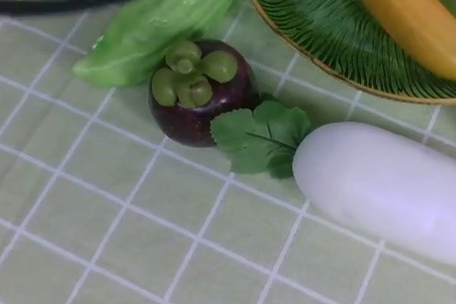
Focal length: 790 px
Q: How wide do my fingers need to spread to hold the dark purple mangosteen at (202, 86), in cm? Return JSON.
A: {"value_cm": 6.3}
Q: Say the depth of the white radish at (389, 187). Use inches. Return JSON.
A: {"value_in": 16.4}
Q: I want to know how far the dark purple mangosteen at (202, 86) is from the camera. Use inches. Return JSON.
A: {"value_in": 17.3}
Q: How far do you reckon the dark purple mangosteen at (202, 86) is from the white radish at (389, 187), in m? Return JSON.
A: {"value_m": 0.115}
